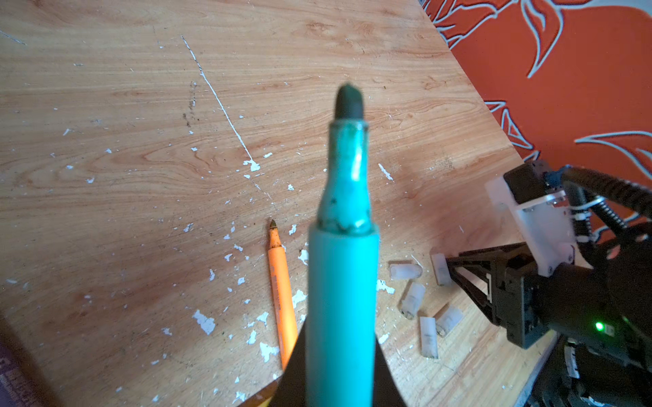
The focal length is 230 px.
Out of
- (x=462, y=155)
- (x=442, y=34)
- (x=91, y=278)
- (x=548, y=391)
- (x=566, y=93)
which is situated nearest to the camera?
(x=91, y=278)

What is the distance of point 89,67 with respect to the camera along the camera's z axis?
0.218 meters

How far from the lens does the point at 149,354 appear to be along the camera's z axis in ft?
0.533

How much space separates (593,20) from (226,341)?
0.743 m

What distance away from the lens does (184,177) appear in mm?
215

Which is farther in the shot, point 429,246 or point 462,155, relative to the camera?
point 462,155

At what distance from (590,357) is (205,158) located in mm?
520

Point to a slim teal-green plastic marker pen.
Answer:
(341,282)

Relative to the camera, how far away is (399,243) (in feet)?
0.929

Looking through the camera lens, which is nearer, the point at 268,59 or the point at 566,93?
the point at 268,59

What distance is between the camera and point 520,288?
19.2 cm

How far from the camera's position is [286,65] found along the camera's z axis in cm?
32.0

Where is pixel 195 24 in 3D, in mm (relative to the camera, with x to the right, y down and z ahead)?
(-170, -199, 285)

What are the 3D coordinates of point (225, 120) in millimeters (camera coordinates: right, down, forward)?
(-117, -78, 253)

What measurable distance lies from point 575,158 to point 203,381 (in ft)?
2.383

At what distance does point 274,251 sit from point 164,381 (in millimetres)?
111

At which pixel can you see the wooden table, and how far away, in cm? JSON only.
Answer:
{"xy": [106, 105], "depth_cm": 21.1}

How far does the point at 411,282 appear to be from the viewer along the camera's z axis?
0.887 ft

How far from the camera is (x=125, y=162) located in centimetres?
20.0
